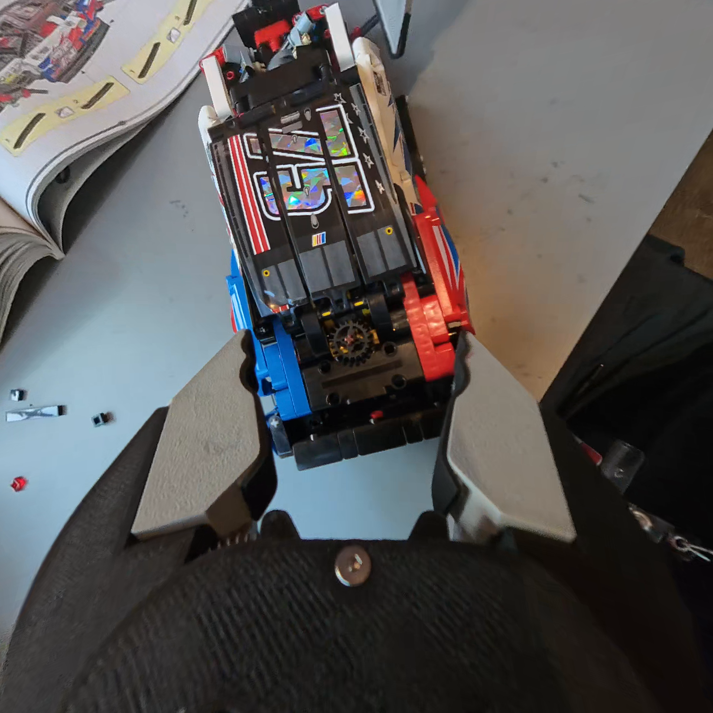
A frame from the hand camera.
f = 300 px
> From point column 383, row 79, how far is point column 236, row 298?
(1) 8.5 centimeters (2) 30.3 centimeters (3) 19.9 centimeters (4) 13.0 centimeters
(4) 13.0 centimeters
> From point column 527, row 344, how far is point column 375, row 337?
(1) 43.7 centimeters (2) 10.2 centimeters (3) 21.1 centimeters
(2) 10.2 centimeters
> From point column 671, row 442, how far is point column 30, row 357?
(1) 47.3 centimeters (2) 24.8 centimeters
(1) 47.3 centimeters
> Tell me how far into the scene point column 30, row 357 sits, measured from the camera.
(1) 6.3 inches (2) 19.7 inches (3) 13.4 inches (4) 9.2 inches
(4) 9.2 inches
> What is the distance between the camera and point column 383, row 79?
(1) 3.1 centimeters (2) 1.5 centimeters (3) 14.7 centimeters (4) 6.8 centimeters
(3) 14.7 centimeters
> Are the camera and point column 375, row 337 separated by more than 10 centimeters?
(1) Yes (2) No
(1) Yes
